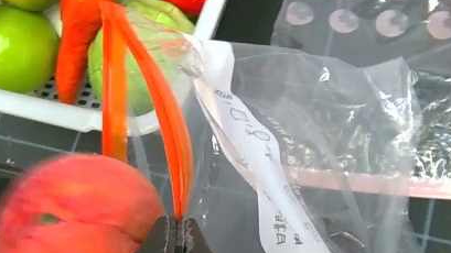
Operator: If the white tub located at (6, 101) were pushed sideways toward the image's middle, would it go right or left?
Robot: right
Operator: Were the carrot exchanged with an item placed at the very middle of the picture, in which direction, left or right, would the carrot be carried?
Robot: right
